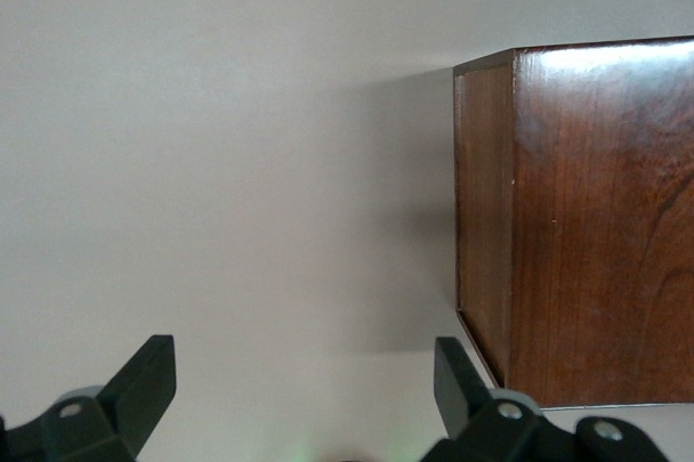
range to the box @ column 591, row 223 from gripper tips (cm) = 33.7
